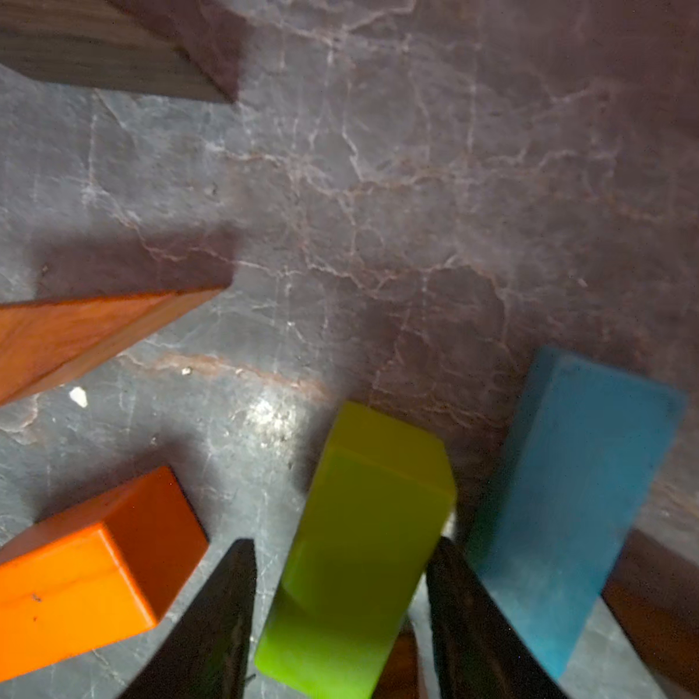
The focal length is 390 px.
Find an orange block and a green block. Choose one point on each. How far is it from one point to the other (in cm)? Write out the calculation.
Orange block: at (88, 576), depth: about 10.2 cm
Green block: at (380, 505), depth: about 8.5 cm
Difference in the image plane: about 7.7 cm
Depth difference = 10.2 - 8.5 = 1.7 cm
Straight-line distance = sqrt(difference in the image plane^2 + depth difference^2) = sqrt(7.7^2 + 1.7^2) = 7.9 cm
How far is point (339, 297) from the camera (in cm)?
10.8
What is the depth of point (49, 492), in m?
0.13
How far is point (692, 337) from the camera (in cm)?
9.8
